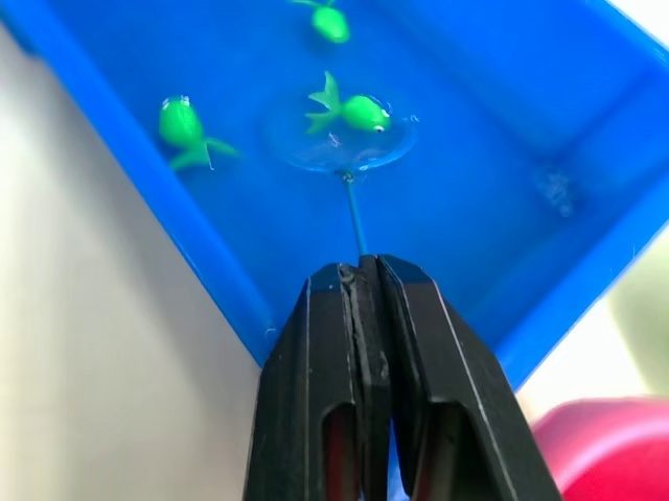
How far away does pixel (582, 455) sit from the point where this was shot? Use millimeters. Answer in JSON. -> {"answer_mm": 92}
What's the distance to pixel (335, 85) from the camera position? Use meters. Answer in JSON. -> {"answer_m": 0.199}
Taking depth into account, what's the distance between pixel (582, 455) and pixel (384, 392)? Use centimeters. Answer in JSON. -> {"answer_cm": 6.4}
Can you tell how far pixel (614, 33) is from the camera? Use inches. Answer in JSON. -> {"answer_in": 6.5}
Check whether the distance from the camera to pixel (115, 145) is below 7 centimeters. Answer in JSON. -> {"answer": false}
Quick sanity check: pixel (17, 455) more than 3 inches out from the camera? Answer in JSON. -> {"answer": true}
